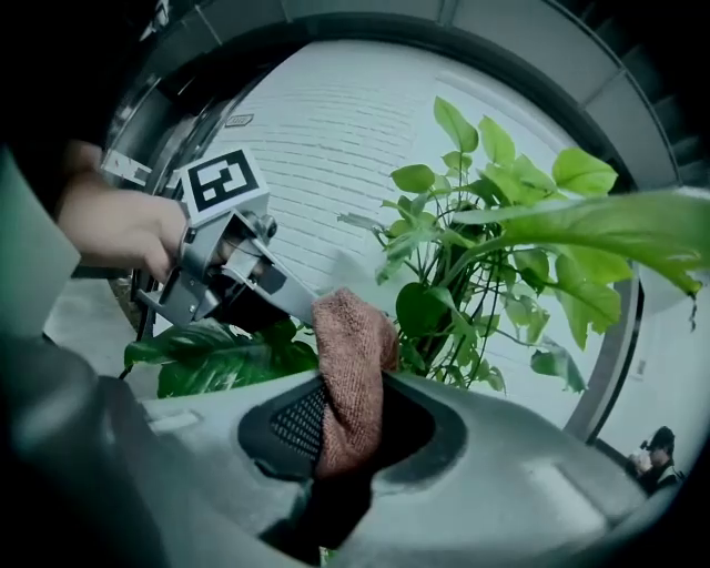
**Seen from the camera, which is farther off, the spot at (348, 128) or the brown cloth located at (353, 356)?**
The spot at (348, 128)

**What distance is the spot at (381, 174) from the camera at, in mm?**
684 millimetres

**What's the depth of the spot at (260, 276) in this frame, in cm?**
12.9 centimetres

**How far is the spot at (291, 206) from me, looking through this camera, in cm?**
71.6 centimetres

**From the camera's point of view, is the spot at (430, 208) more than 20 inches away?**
Yes

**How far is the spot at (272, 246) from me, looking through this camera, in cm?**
72.2 centimetres

